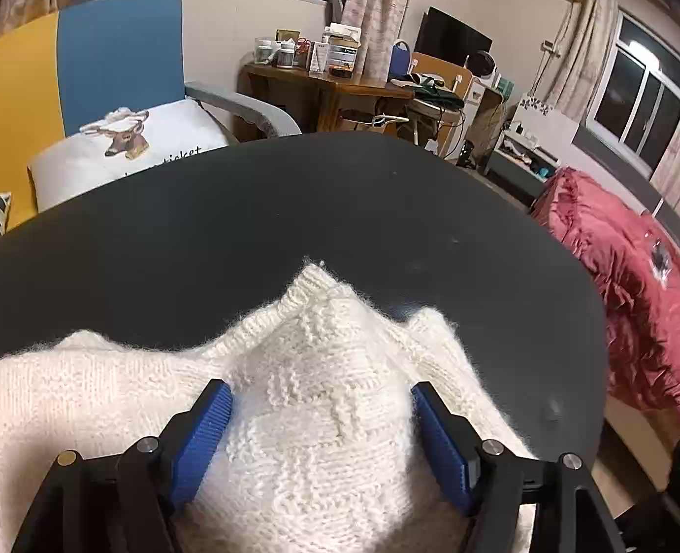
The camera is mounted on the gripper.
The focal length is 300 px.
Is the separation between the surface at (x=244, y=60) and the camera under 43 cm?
No.
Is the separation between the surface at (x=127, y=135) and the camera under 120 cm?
Yes.
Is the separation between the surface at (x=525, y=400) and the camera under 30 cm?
Yes.
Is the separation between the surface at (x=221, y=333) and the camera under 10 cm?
No.
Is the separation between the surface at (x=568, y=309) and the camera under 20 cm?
No.
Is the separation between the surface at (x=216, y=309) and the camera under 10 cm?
No.
